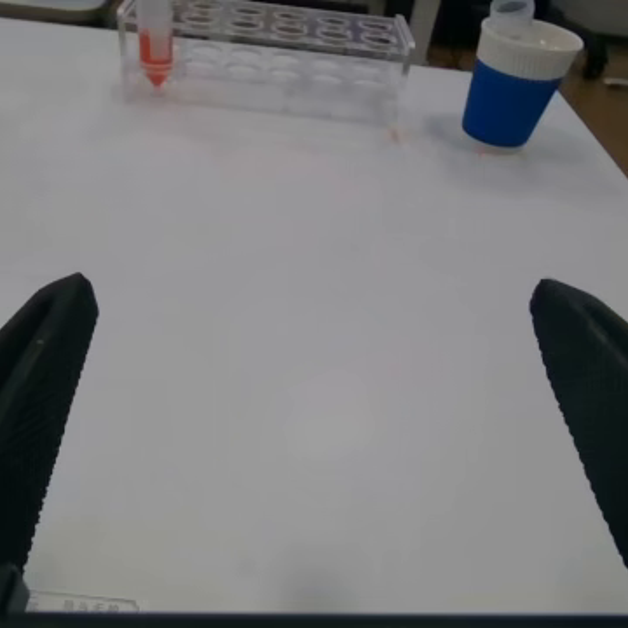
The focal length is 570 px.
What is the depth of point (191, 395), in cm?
27.8
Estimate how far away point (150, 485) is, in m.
0.242
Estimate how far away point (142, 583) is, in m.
0.212
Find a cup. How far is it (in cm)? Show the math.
Location: (525, 61)
Endpoints: (473, 74), (553, 91)
Apparent span = sqrt((553 - 473)^2 + (91 - 74)^2) = 82 px
True span: about 6.5 cm
Distance from the camera = focal length * true span / apparent span = 570 * 6.5 / 82 = 45.2 cm
